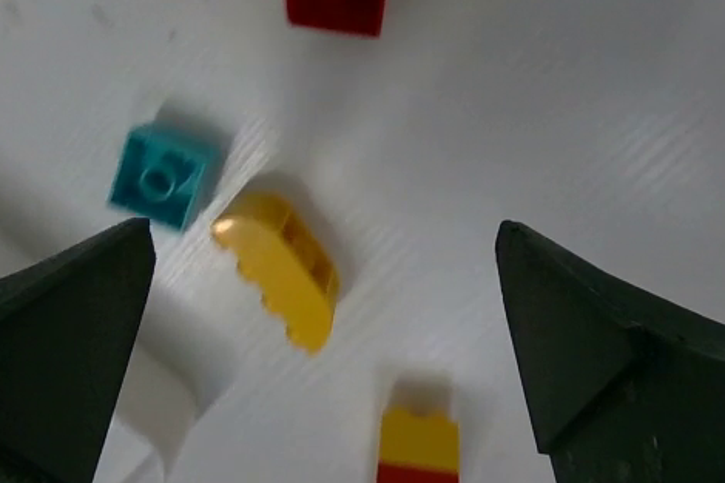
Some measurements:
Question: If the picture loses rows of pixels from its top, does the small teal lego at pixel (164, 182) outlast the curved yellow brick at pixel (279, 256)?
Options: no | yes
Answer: no

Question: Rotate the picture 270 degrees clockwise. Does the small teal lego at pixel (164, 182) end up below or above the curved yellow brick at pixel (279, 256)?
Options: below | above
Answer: below

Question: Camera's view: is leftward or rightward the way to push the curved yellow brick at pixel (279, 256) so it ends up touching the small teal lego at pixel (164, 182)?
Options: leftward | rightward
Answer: leftward

